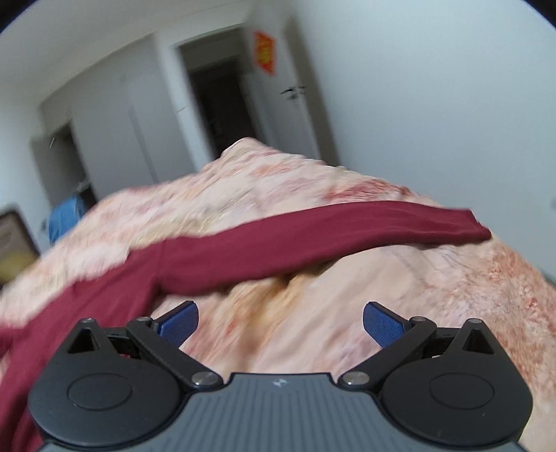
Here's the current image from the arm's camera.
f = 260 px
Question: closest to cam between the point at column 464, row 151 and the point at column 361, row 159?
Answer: The point at column 464, row 151

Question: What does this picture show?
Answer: A black two-fingered gripper faces a rumpled peach floral quilt with a long strip of dark red cloth lying across it, with pale walls and a doorway behind.

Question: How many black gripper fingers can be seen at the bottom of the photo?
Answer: There are two black gripper fingers.

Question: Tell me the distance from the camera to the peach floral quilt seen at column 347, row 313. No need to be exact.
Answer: 19 cm

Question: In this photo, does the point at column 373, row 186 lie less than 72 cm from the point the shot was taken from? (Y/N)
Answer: Y

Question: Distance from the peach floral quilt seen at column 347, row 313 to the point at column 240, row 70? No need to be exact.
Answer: 450 cm

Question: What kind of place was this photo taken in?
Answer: Indoors, in a room with pale walls

